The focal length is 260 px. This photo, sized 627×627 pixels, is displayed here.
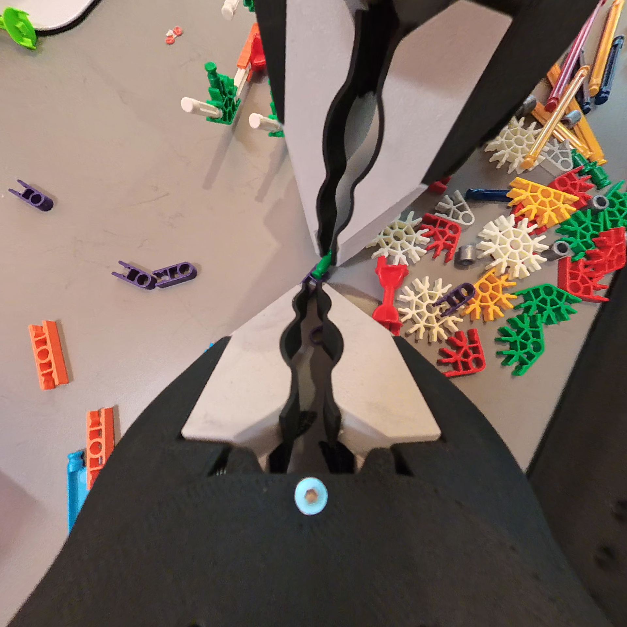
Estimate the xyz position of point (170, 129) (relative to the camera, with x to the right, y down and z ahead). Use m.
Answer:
(-0.096, -0.123, 0.176)

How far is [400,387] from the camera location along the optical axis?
75mm

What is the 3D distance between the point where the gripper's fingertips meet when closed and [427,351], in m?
0.08

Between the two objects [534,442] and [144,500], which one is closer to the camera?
[144,500]

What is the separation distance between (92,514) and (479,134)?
131 millimetres

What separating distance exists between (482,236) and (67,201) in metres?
0.26

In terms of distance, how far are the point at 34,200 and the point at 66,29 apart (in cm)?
13.7

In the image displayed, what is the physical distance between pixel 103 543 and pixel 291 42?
13.8 cm

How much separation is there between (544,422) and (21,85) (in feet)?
1.30

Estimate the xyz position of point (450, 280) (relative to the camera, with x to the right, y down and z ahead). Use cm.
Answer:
(8.3, -2.0, 15.9)

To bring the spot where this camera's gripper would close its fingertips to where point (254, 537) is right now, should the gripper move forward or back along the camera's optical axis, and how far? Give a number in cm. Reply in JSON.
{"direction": "back", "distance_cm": 10.8}

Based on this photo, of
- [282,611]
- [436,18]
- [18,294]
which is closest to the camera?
[282,611]

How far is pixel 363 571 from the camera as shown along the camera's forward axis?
41 millimetres

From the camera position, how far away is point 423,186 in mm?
94

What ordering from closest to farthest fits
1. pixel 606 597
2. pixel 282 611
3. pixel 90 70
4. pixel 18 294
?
pixel 282 611 < pixel 606 597 < pixel 18 294 < pixel 90 70

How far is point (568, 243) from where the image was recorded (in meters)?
0.16

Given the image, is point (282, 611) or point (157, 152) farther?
point (157, 152)

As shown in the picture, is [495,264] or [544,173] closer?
[495,264]

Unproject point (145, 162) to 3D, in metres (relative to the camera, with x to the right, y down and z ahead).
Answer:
(-0.110, -0.099, 0.172)

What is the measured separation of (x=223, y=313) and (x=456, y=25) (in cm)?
14.6

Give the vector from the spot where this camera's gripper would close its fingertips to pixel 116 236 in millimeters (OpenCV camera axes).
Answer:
(-122, -32, 12)

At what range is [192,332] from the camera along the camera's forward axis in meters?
0.15

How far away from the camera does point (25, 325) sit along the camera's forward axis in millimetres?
153

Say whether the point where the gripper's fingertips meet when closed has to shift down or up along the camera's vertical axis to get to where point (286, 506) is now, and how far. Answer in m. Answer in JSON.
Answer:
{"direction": "down", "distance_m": 0.051}

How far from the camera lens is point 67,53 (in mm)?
186

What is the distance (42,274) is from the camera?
15.9cm

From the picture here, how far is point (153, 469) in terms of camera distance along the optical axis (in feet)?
0.19
